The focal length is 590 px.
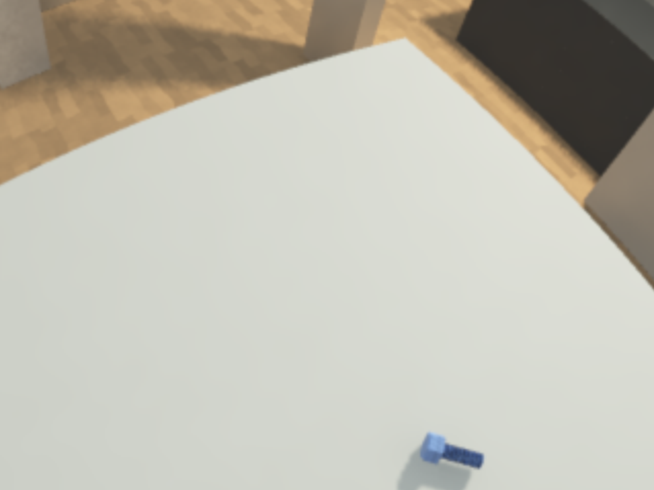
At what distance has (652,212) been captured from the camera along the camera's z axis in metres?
1.51

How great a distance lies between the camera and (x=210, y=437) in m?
0.24

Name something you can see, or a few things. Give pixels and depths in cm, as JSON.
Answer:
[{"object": "bolt", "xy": [450, 452], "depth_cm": 24.8}]

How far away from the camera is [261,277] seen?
29.6 cm

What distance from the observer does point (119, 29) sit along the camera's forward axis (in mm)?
1834

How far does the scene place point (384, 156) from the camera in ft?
1.19

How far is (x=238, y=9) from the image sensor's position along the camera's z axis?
1.98 meters

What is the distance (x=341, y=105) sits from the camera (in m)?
0.38
